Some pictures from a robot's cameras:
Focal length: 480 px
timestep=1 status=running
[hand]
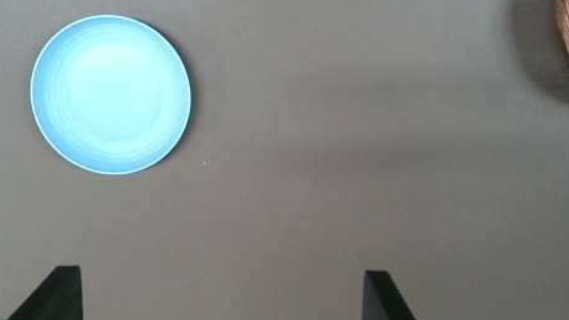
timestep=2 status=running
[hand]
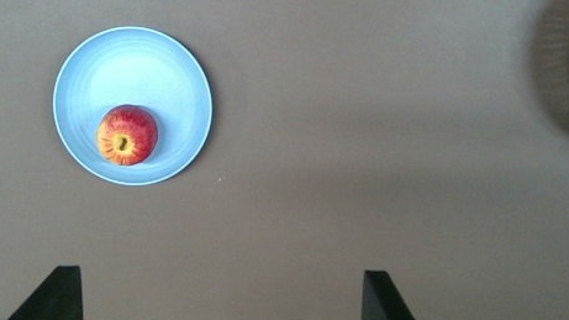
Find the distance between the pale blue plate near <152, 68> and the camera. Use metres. 0.608 m
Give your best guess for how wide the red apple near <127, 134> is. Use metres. 0.070 m
